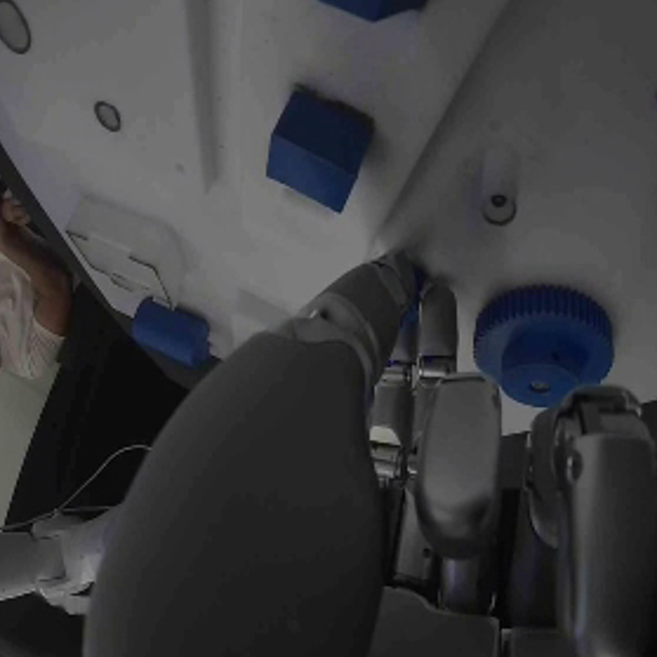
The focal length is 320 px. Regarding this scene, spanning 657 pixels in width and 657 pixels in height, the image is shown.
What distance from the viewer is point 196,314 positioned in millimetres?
241

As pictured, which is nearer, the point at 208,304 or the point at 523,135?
the point at 523,135

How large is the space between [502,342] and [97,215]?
20.8 centimetres

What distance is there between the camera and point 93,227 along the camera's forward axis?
147mm

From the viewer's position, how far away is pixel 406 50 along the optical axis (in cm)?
6.0

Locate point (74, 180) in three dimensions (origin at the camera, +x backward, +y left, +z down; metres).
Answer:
(-0.141, 0.140, -0.072)

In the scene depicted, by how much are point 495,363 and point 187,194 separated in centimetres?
14.8

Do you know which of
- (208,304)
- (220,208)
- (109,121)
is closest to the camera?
(109,121)

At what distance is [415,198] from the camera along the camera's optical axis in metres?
0.100

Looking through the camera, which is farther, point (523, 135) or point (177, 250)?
point (177, 250)

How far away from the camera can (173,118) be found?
9.1 cm

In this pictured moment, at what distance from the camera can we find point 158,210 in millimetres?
147

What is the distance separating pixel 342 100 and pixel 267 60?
0.020 meters

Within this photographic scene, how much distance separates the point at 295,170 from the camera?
0.073 meters

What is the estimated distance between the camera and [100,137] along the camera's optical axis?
0.103m

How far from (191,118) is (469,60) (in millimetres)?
79

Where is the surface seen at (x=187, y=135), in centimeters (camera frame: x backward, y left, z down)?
(-9.5, 4.6, -5.3)

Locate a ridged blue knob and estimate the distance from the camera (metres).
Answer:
[545, 337], 0.104 metres
